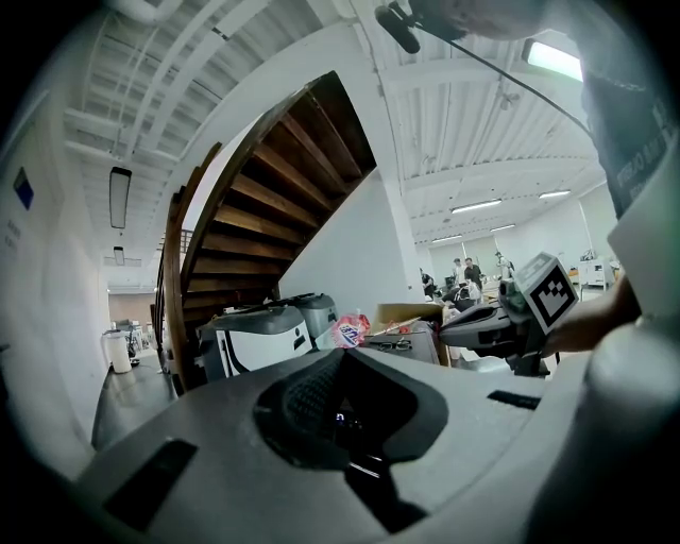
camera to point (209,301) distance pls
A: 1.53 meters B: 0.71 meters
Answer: A
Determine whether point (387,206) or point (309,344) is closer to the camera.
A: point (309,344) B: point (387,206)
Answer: A
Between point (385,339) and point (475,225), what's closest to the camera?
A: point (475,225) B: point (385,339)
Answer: B
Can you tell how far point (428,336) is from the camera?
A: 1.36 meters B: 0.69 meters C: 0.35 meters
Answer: B
